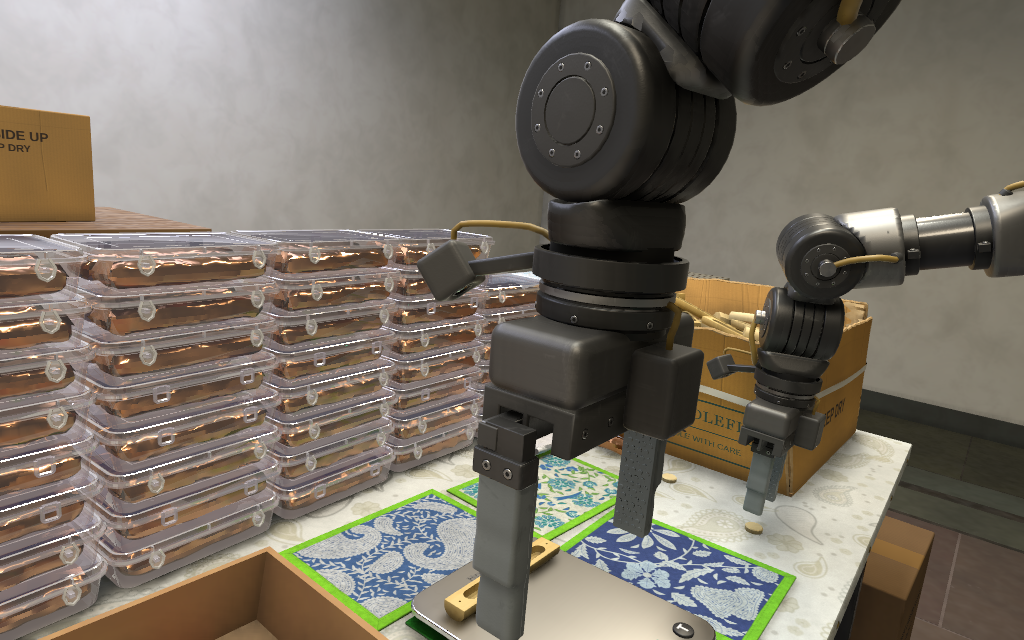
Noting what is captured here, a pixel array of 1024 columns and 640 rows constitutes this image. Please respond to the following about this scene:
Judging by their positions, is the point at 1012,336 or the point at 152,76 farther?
the point at 1012,336

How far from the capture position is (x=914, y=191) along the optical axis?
3.505 metres

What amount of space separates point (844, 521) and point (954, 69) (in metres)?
3.498

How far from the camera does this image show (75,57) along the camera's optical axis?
8.131 feet

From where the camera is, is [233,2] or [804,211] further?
[804,211]

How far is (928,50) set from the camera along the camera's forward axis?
133.66 inches

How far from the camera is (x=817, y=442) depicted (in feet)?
2.323

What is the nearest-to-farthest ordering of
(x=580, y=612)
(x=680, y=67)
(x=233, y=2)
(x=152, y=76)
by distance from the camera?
(x=680, y=67) → (x=580, y=612) → (x=152, y=76) → (x=233, y=2)

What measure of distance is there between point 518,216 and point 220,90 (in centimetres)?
234.1

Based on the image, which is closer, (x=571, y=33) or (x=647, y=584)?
(x=571, y=33)

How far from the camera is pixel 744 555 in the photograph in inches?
28.05

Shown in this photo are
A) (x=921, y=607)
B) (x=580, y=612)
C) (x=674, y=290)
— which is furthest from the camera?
(x=921, y=607)

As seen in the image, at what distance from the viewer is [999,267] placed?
0.595 meters

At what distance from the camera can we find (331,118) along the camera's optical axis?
3.407 meters

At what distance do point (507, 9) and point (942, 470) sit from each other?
3.647 m

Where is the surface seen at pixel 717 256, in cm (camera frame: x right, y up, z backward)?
(133.7, 41.3, -421.6)

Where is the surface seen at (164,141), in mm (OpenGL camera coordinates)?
(-1493, 767, -2785)

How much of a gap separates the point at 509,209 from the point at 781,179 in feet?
6.003

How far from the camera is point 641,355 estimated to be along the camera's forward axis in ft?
0.899

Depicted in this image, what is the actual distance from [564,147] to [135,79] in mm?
3000

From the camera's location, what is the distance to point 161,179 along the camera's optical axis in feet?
9.204

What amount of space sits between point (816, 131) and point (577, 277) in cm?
405.8

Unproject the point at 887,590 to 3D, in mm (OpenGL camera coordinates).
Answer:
(642, -463, -1108)
